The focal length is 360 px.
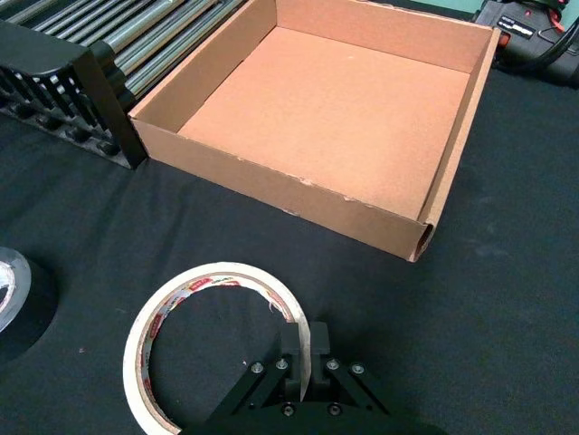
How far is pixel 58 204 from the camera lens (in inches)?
9.49

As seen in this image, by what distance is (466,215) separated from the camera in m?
0.223

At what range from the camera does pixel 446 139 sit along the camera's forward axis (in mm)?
259

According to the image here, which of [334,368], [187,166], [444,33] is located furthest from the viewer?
[444,33]

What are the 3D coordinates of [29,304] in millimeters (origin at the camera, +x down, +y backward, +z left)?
(43, -183, 136)

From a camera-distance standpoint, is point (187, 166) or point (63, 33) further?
point (63, 33)

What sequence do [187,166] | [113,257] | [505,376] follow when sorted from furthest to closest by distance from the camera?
[187,166] > [113,257] > [505,376]

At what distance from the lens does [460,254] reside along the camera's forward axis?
0.685ft

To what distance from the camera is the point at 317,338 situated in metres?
0.164

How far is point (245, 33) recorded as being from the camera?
0.310 meters

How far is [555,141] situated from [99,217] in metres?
0.323

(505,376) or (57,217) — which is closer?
(505,376)

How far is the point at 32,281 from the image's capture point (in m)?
0.188

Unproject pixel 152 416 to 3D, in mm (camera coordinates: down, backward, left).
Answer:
(91, -167, 66)

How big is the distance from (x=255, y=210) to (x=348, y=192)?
0.205 feet

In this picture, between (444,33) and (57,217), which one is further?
(444,33)

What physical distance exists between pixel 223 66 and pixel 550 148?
0.259m

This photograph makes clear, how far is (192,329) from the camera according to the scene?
191 mm

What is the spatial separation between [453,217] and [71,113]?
0.274 m

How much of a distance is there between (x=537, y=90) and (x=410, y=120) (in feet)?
0.377

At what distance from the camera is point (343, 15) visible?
1.035ft

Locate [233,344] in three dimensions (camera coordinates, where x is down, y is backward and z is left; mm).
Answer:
(64, -186, 30)

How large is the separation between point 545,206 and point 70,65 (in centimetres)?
28.8
